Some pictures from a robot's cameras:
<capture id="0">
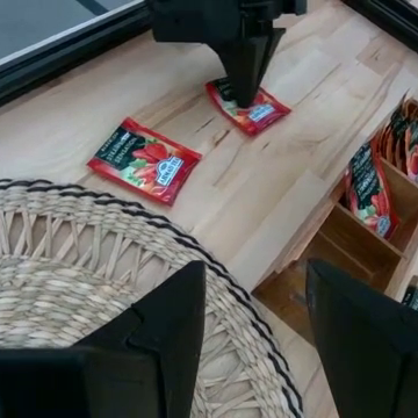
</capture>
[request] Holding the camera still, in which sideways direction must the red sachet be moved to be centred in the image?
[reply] right
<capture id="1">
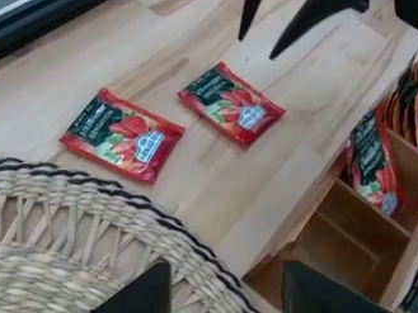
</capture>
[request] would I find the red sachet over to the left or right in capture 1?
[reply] left
